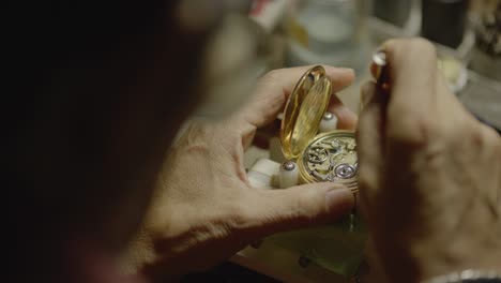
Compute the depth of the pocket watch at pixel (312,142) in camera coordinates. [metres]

about 0.560 m

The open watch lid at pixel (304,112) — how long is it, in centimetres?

about 5.3 cm

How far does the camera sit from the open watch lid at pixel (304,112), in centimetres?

about 56.3 cm

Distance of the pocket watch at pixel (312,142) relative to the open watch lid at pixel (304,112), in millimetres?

about 17 mm

